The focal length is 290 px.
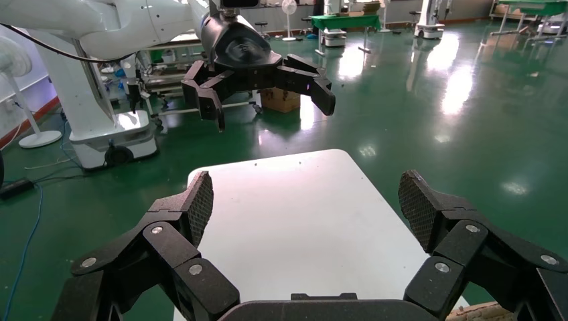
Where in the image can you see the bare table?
[295, 221]

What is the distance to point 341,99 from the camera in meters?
2.730
